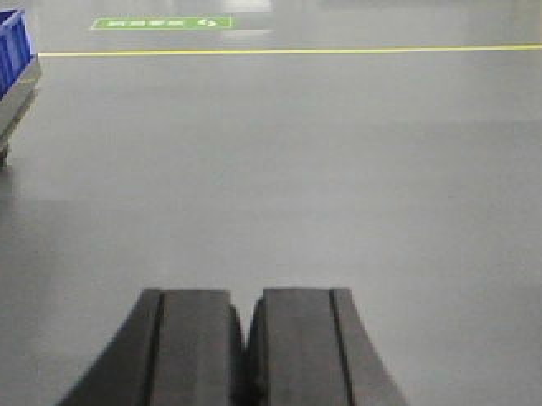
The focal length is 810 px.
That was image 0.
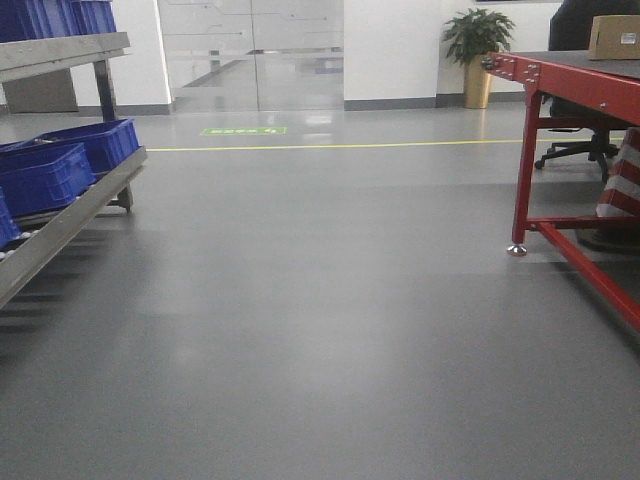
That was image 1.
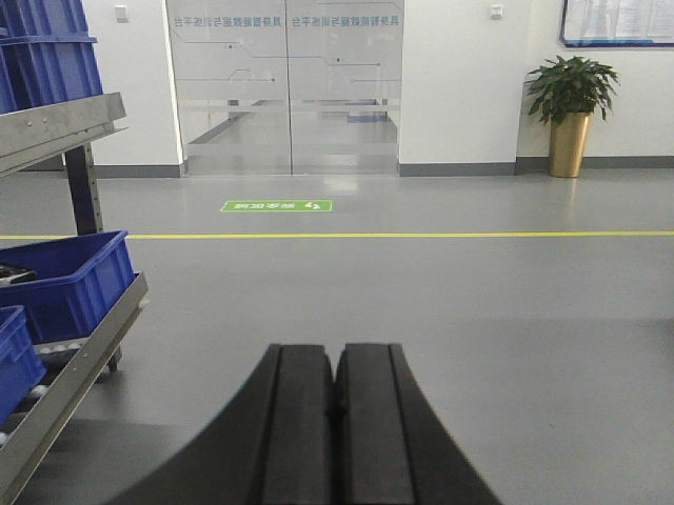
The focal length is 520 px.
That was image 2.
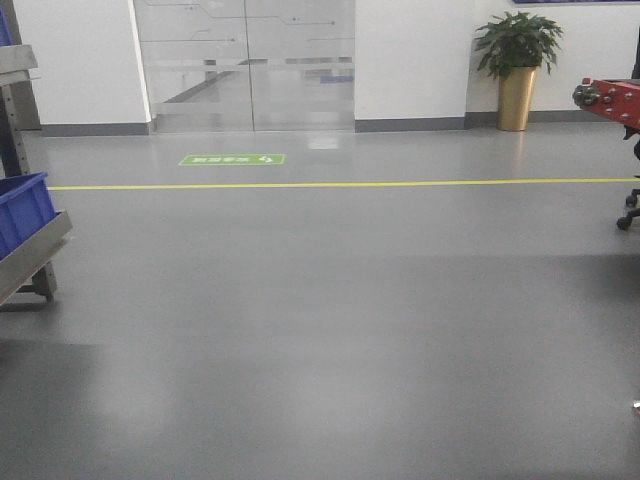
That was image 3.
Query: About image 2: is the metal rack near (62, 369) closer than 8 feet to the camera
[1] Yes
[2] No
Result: 1
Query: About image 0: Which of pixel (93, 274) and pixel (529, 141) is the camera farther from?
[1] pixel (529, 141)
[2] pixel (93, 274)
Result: 1
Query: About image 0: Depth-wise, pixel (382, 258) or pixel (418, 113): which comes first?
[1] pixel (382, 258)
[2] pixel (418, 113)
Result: 1
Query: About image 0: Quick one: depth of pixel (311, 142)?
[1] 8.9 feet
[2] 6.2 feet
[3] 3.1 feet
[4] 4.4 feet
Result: 1
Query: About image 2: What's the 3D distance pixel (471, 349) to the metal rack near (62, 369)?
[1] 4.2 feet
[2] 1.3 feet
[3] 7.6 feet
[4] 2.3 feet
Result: 1
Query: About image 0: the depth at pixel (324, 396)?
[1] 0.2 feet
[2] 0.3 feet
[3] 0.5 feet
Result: 2
